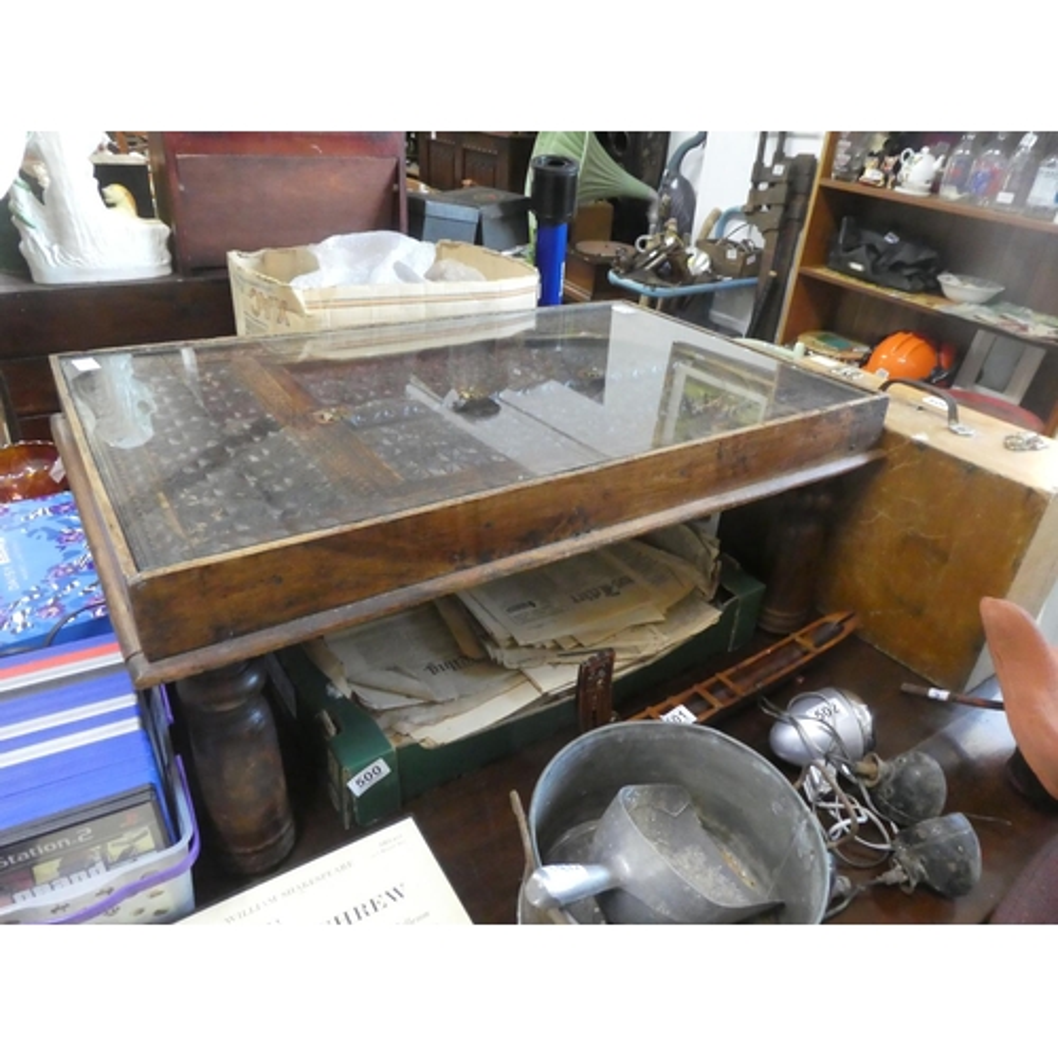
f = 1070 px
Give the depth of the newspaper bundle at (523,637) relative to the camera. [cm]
126.4 centimeters, roughly.

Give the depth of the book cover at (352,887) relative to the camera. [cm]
102.0 centimeters, roughly.

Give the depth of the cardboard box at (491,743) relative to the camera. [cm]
121.5 centimeters, roughly.

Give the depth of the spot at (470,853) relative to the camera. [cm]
111.6 centimeters, roughly.

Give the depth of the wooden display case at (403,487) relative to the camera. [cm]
103.7 centimeters, roughly.

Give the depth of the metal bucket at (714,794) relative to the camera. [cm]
107.6 centimeters, roughly.

